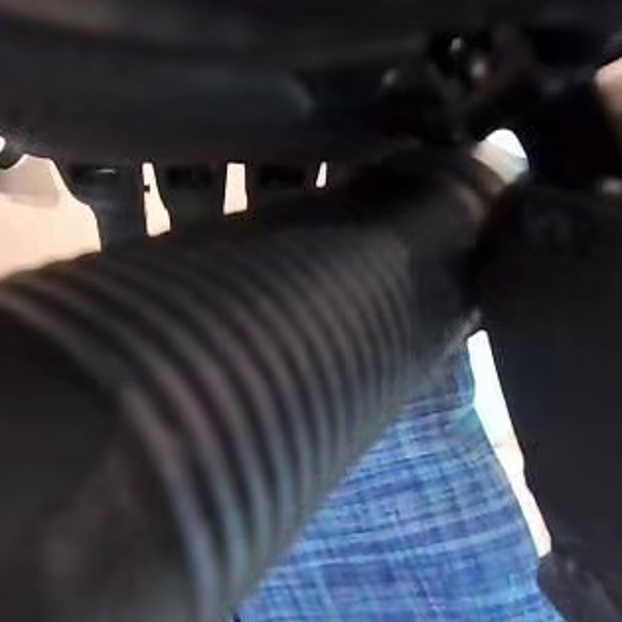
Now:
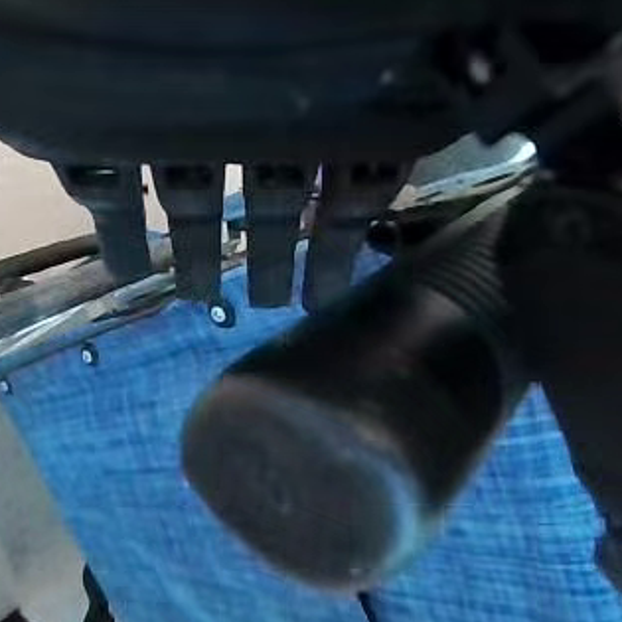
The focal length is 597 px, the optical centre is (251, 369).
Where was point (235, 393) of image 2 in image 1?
moved
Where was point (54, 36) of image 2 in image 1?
on the gripper
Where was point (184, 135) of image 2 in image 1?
on the gripper
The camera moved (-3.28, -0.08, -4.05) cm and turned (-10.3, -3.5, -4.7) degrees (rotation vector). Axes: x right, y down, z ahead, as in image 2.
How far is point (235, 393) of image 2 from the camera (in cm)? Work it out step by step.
Match in image 1: it moved, so can't triangulate
Depth ≈ 6.1 cm
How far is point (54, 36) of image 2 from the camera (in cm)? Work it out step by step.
Match in image 1: it moves with the camera, so can't triangulate
Depth ≈ 4.9 cm
